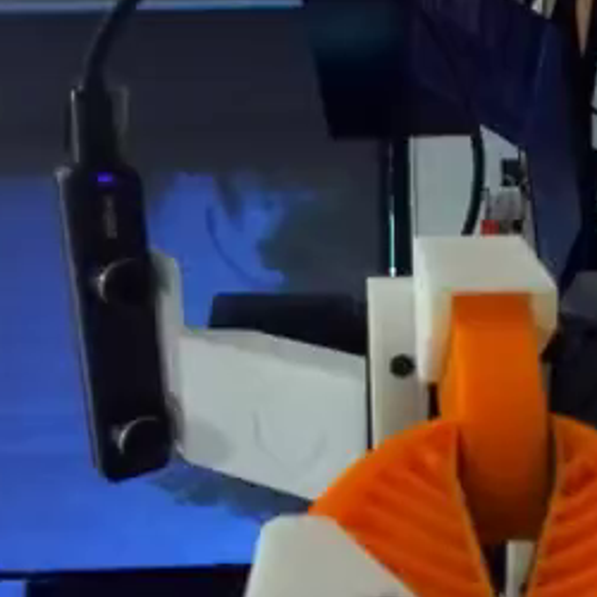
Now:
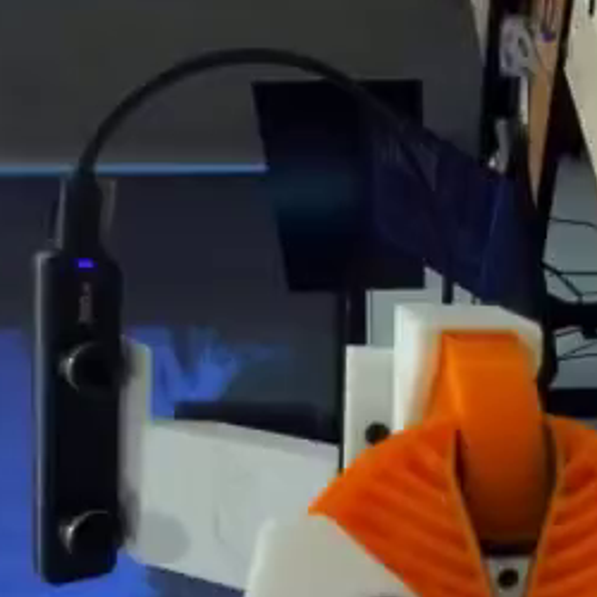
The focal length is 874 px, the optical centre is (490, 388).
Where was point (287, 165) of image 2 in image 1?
[324, 0]
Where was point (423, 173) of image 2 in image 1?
[465, 17]
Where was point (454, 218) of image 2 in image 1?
[498, 67]
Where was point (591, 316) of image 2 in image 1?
out of view
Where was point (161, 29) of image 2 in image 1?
out of view
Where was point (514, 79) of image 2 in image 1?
out of view
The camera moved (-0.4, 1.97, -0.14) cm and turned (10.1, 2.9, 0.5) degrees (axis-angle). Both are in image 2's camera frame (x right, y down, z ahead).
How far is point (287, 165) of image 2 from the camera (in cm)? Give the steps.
In image 1: (324, 0)
Lens distortion: small
Without the rotation = (324, 0) rotated by (-10.1, -2.9, -0.5) degrees = (286, 171)
Disparity in y = 171 - 165 = 6 px, too small to triangulate
Depth: about 192.3 cm
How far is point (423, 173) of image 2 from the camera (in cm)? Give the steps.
In image 1: (465, 17)
Lens distortion: small
Without the rotation = (465, 17) rotated by (-10.1, -2.9, -0.5) degrees = (421, 188)
Disparity in y = 188 - 173 = 15 px
Pixels from centre = 188 - 388 = -200 px
Depth = (focal length * move down - pixels from centre * move ahead) / disparity = (874 * 1.97 - (-200) * (-0.14)) / 15 = (1721.78 - 28) / 15 = 1693.78 / 15 = 112.9 cm
